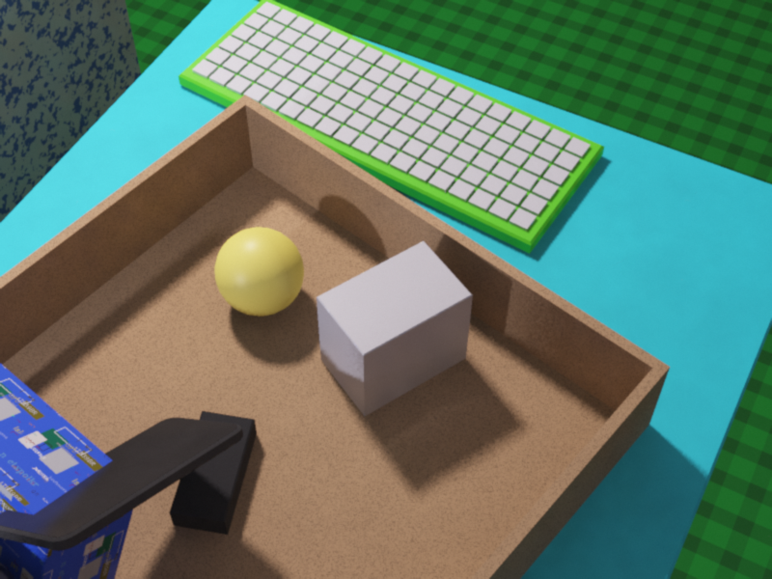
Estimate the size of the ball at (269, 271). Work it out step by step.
Physical size ≈ 6.4 cm
Edges: (215, 271), (303, 271)
Size in pixels = 303 - 215 = 88 px
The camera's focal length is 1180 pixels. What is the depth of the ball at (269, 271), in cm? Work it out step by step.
Depth = focal length × physical size / size in pixels = 1180 × 6.4 / 88 = 85.8 cm
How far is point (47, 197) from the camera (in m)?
0.978
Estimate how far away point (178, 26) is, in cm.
232.9
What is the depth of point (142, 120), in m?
1.033
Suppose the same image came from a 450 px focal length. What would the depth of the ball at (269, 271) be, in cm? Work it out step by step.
Depth = focal length × physical size / size in pixels = 450 × 6.4 / 88 = 32.7 cm
